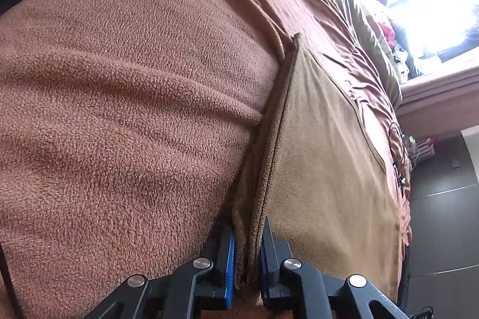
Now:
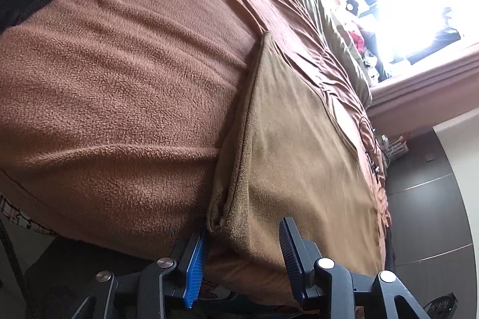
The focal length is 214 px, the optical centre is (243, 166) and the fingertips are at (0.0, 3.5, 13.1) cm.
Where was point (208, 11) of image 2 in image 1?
[180, 12]
